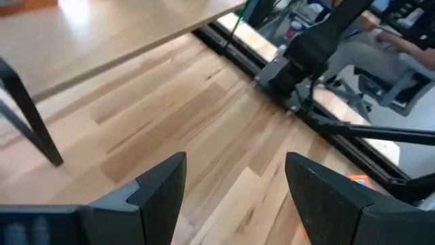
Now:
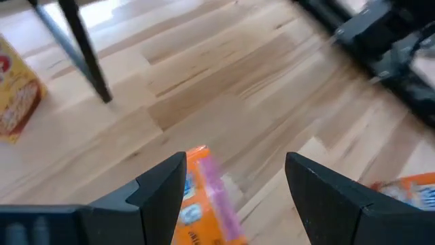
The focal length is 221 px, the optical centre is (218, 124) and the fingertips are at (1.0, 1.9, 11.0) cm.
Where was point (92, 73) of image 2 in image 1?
[41, 139]
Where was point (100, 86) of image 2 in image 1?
[49, 152]
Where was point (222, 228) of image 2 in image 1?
out of view
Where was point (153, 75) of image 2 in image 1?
[102, 134]
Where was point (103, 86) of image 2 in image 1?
[54, 150]
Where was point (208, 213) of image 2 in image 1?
out of view
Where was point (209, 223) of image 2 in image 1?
out of view
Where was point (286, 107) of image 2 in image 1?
[222, 145]
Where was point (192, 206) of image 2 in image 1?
out of view
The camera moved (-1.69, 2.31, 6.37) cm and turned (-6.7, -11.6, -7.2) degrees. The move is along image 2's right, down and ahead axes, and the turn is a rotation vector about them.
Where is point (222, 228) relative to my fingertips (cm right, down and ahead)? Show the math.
In image 1: out of view, so can't triangulate
Estimated depth ≈ 13.6 cm
Right of the camera = (x − centre x) × depth / focal length = (222 − 218) × 13.6 / 221 = 0.2 cm
Down from the camera = (y − centre y) × depth / focal length = (228 − 124) × 13.6 / 221 = 6.4 cm
Offset = (right, down, depth) − fingertips = (0.2, 6.4, 13.6) − (1.0, 1.9, 11.0) = (-0.8, 4.5, 2.6) cm
Between the fingers? no
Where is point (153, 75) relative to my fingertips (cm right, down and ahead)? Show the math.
In image 1: (102, 134)
Lens distortion: small
With the camera's turn undone = (102, 134) rotated by (6.7, 11.6, 7.2) degrees = (155, 97)
Disparity in y = 97 − 75 = 22 px
Pixels from centre = 97 − 124 = -27 px
Depth = (focal length × move down − pixels from centre × move ahead) / disparity = (221 × 2.31 − (-27) × 6.37) / 22 = (510.51 − (-171.99)) / 22 = 682.5 / 22 = 31.0 cm
Right of the camera = (x − centre x) × depth / focal length = (153 − 218) × 31.0 / 221 = -9.1 cm
Down from the camera = (y − centre y) × depth / focal length = (75 − 124) × 31.0 / 221 = -6.9 cm
Offset = (right, down, depth) − fingertips = (-9.1, -6.9, 31.0) − (1.0, 1.9, 11.0) = (-10.1, -8.8, 20.0) cm
Between the fingers? no
